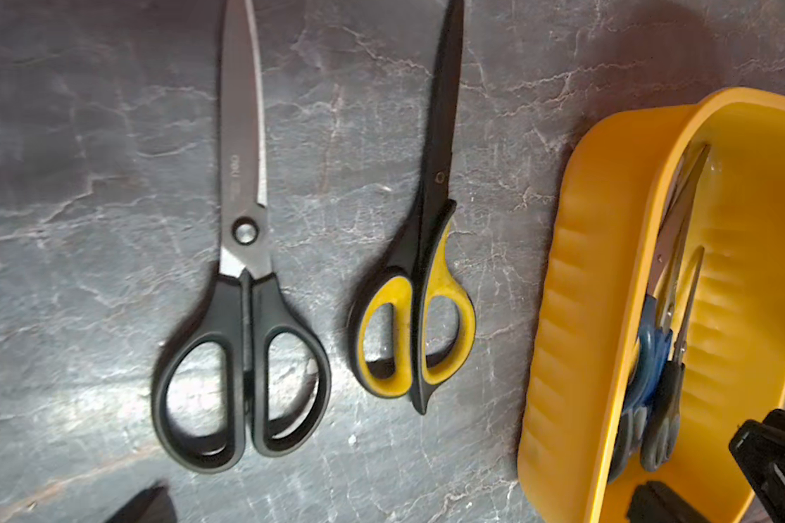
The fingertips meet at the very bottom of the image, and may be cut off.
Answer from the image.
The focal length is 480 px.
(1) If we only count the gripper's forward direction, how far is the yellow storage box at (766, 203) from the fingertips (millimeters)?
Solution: around 207 mm
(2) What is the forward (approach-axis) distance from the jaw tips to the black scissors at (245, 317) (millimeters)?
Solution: around 88 mm
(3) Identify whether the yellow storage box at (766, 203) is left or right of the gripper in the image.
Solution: right
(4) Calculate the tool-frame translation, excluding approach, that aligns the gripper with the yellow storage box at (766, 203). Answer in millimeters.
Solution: right: 224 mm / down: 24 mm
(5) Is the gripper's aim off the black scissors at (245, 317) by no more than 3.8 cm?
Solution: no
